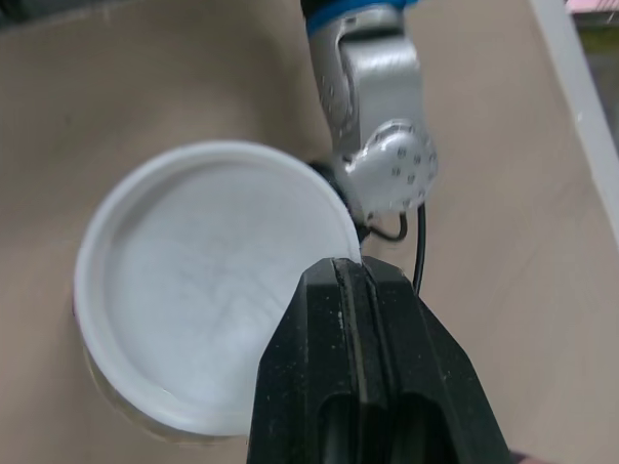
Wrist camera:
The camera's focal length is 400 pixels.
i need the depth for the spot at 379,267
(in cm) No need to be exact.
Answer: The camera is 8cm from the spot at 379,267.
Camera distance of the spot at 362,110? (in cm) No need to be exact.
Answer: Looks like 22cm.
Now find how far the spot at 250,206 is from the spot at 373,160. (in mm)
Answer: The distance is about 141mm.
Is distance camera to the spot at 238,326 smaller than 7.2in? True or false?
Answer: True.
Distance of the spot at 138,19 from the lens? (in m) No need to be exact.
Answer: I'd estimate 0.24m.
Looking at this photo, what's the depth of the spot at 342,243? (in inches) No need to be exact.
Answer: Estimated at 4in.
